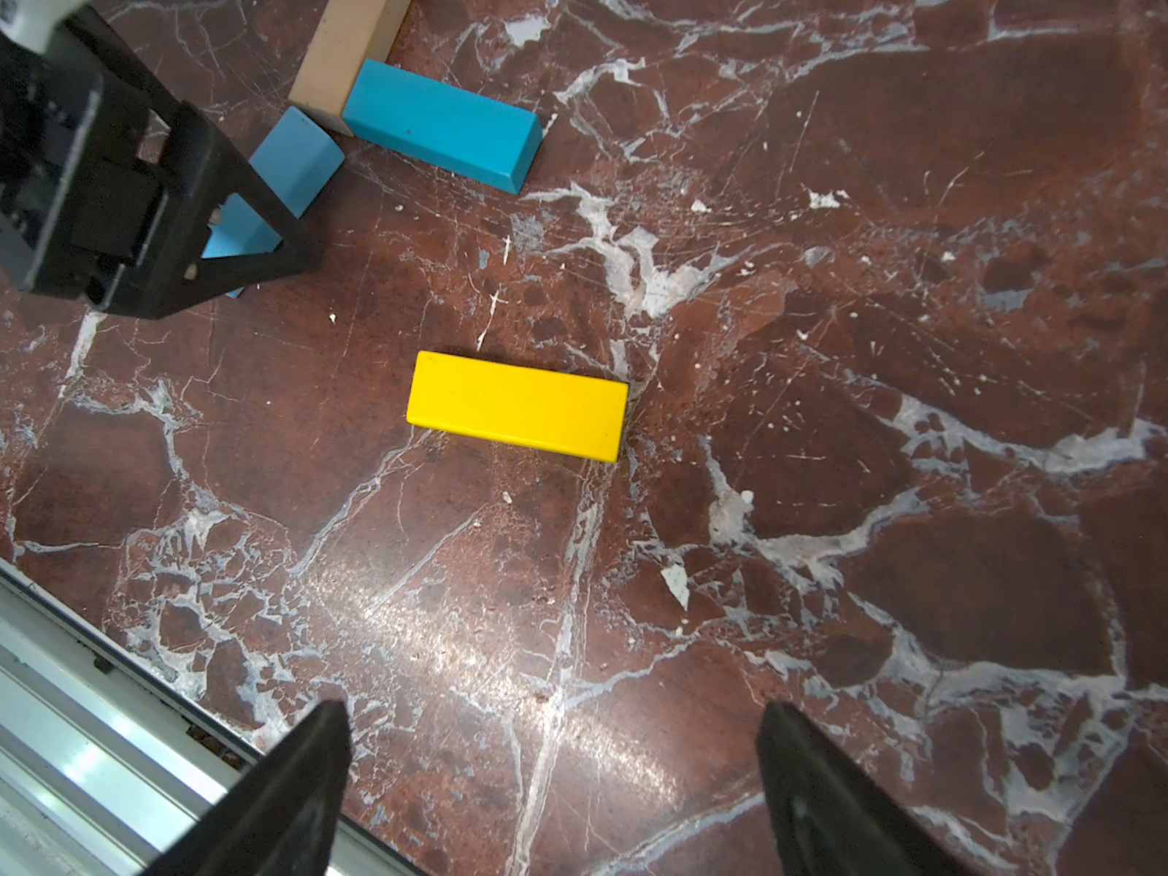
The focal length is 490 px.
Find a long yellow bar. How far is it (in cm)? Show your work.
Position in the image: (517, 406)
Opposite edges: (411, 386), (623, 424)
Span in the image = √((623 − 411)² + (424 − 386)²) = 215 px
Real span ≈ 9.1 cm
Depth = focal length × real span ÷ span in the image = 490 × 9.1 ÷ 215 = 20.7 cm
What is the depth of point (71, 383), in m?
0.259
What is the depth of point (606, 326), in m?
0.216
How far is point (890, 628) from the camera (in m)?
0.188
